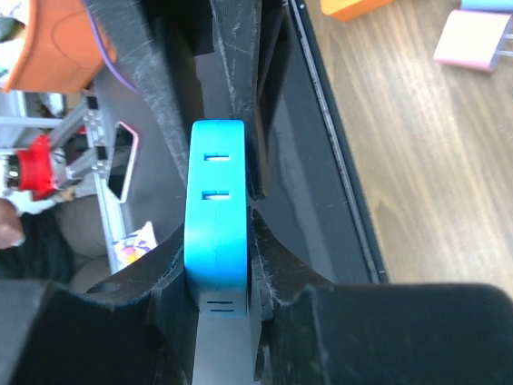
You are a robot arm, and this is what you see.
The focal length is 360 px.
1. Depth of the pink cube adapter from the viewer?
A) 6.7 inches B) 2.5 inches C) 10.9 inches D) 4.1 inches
C
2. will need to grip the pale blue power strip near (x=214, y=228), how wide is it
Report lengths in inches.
0.7 inches
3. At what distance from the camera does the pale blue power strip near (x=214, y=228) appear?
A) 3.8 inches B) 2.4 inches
A
